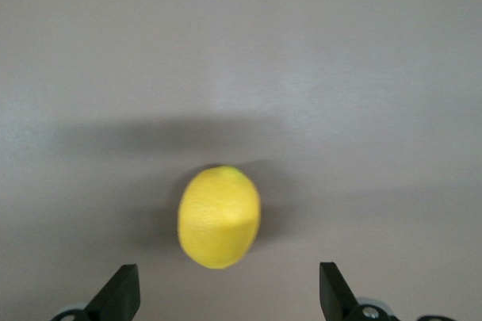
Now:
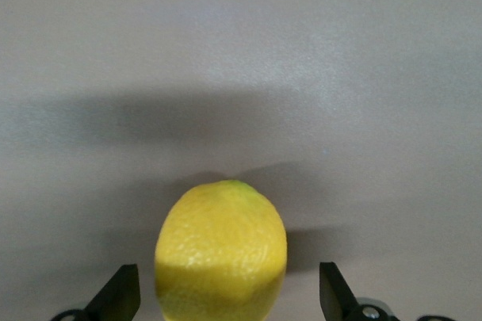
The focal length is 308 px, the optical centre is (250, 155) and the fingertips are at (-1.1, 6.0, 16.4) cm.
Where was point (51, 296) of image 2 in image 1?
[94, 257]
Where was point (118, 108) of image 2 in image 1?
[148, 127]
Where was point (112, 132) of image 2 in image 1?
[142, 142]
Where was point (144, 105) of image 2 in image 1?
[167, 125]
